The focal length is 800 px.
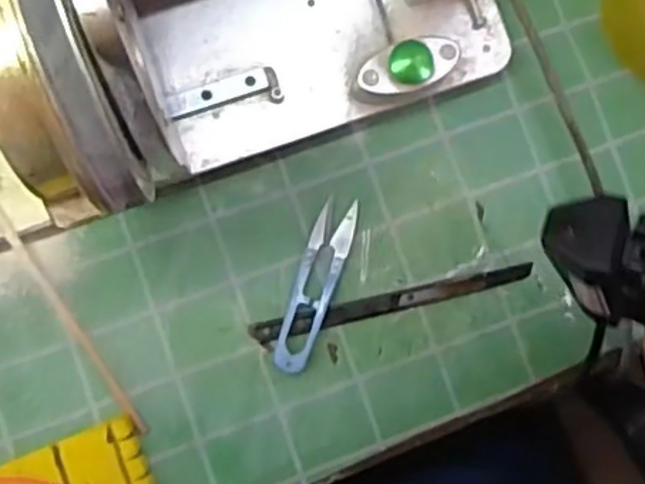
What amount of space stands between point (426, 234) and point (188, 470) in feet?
0.620

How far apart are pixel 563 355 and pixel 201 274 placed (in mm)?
215

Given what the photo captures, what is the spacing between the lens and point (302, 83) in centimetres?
44.7

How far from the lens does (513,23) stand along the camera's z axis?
1.541ft

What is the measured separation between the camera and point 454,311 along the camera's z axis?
46.6cm

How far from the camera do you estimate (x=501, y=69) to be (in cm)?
46.7

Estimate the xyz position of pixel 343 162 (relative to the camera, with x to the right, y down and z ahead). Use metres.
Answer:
(0.013, -0.046, 0.470)

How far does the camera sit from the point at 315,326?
0.453 metres

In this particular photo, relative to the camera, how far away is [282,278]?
462 mm

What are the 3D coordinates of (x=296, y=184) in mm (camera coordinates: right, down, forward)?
(-15, -34, 467)

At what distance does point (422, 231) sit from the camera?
0.470m

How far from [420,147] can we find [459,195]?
0.036 m

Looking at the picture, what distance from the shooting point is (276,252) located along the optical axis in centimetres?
46.2

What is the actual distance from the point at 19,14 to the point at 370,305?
26.1cm

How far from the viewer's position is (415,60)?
42.2 cm

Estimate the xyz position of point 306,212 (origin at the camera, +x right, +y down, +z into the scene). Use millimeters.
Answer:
(-9, -17, 464)

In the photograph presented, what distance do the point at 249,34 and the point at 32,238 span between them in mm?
164

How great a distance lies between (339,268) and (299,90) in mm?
103
